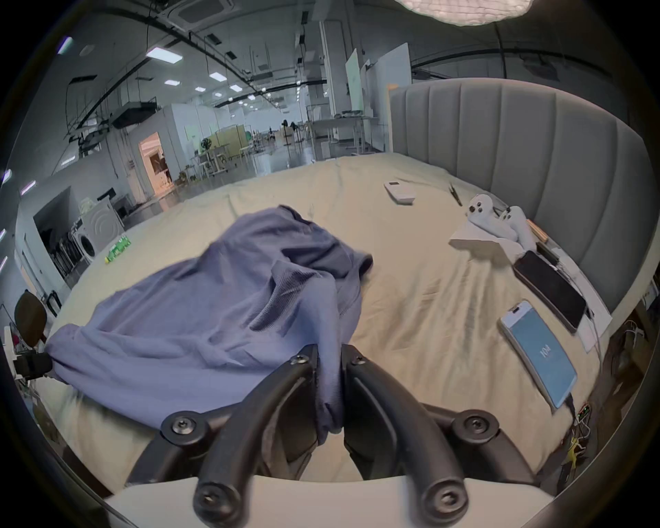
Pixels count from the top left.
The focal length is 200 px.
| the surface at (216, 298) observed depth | 0.25 meters |
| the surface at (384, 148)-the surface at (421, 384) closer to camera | The surface at (421, 384) |
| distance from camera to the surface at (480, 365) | 0.14 meters |
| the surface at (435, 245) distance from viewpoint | 0.29 meters |
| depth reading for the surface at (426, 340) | 0.18 meters |
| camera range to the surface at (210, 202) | 0.67 meters |
